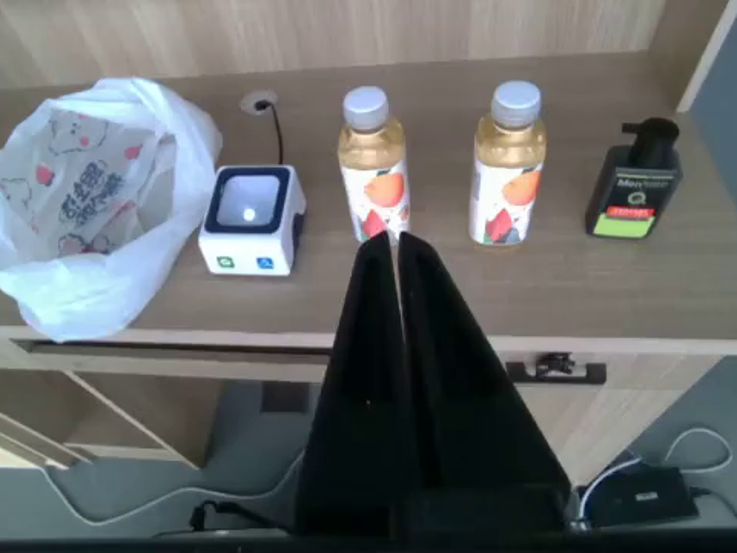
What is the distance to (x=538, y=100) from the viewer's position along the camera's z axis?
16.50 inches

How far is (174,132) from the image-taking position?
0.630 metres

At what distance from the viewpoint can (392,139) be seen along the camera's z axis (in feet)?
1.427

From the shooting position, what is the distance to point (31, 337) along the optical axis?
547mm

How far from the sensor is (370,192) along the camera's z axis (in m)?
0.463
